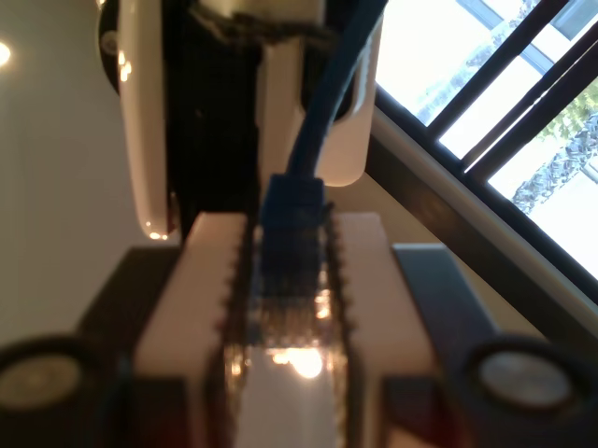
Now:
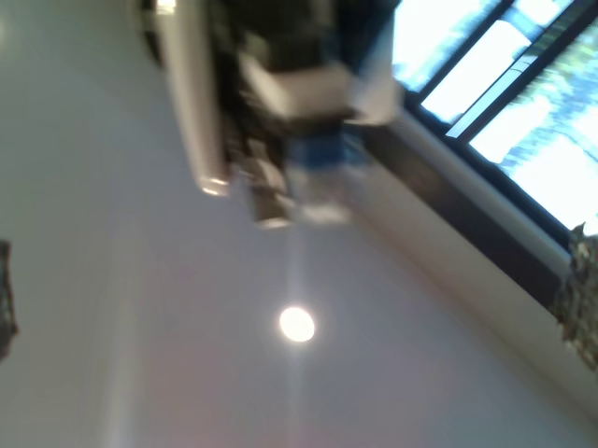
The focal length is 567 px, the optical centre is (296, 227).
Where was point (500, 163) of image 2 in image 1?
[513, 198]
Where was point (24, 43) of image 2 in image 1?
[43, 73]
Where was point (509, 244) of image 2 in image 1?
[525, 281]
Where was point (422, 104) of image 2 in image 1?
[437, 138]
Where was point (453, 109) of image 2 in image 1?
[468, 144]
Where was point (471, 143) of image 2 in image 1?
[486, 178]
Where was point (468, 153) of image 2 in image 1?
[483, 188]
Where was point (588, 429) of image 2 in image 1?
out of view
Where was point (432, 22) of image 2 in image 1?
[447, 58]
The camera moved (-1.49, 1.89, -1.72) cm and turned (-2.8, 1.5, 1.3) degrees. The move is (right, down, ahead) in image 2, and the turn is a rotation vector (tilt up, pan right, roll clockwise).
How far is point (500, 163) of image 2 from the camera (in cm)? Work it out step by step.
Same point in image 1: (513, 198)
Lens distortion: small
With the camera's turn undone = (513, 198) rotated by (2.8, -1.5, -1.3) degrees = (496, 166)
Parallax in x = 496 - 500 = -4 px, too small to triangulate
Estimated depth: about 276.2 cm
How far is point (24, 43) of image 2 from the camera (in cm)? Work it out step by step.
Same point in image 1: (43, 73)
Lens distortion: small
With the camera's turn undone = (43, 73) rotated by (2.8, -1.5, -1.3) degrees = (17, 47)
Parallax in x = 17 - 24 = -7 px, too small to triangulate
Estimated depth: about 185.3 cm
